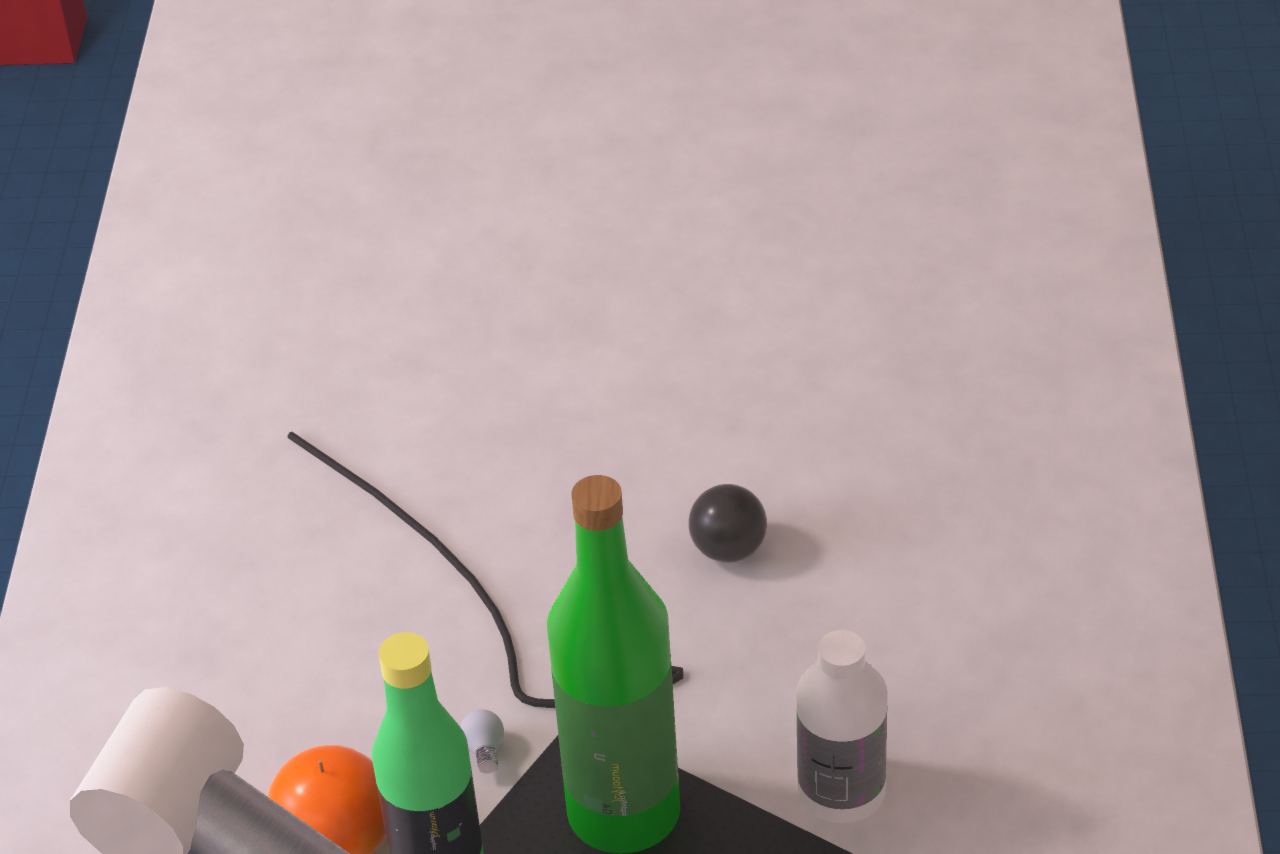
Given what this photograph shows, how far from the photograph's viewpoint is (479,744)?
6.219ft

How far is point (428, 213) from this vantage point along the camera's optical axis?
233.5cm

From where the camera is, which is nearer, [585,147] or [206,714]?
[206,714]

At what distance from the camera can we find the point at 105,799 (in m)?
1.222

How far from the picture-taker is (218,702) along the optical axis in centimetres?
196.3

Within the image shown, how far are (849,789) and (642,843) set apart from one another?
0.462 ft

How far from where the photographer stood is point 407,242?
7.577 feet

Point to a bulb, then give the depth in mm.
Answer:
[483,737], 1896 mm

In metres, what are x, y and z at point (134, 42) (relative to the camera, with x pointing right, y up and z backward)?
(-0.678, 0.516, -3.767)

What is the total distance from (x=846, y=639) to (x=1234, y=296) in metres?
1.638

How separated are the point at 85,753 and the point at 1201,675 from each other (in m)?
0.771

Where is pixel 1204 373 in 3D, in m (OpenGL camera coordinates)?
(0.644, 0.061, -3.205)

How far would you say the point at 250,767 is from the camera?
1.920 m

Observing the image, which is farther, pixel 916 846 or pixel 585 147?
pixel 585 147

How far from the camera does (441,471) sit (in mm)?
2116

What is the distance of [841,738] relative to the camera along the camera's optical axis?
1.799m

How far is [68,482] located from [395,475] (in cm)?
24.9

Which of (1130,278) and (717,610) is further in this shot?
(1130,278)
